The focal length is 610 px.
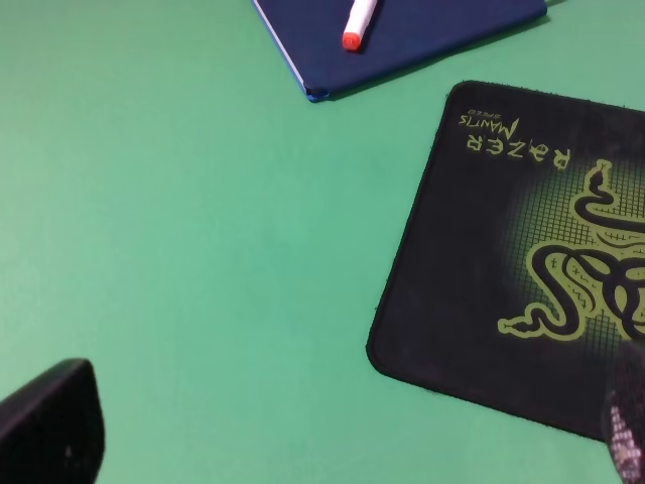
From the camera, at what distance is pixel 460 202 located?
42.6 cm

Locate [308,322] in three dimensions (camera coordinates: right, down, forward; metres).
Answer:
(-0.008, 0.053, 0.389)

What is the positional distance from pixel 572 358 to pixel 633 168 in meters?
0.15

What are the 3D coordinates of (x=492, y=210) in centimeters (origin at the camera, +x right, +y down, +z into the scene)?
(11.7, -2.0, 42.0)

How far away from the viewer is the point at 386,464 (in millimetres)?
342

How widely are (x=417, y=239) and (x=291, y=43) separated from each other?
20.6 cm

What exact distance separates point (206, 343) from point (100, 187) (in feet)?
0.52

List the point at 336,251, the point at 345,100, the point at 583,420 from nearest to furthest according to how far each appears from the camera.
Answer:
1. the point at 583,420
2. the point at 336,251
3. the point at 345,100

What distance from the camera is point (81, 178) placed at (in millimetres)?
465

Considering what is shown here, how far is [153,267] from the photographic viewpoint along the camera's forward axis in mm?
419

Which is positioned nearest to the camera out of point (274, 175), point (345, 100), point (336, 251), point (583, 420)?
point (583, 420)

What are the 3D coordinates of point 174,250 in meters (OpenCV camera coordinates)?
(-0.101, 0.008, 0.425)

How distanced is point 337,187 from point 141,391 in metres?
0.19

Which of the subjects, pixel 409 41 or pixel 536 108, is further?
pixel 409 41

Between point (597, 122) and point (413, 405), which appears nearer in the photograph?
point (413, 405)

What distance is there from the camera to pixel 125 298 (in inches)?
16.07

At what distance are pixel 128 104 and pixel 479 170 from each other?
0.28m

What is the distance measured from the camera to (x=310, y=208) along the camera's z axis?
435 mm

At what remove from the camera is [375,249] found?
41.3 centimetres

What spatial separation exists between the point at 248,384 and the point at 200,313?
0.06 metres

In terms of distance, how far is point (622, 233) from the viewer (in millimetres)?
404

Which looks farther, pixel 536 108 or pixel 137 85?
pixel 137 85

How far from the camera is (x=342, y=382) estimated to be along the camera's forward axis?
36.7cm
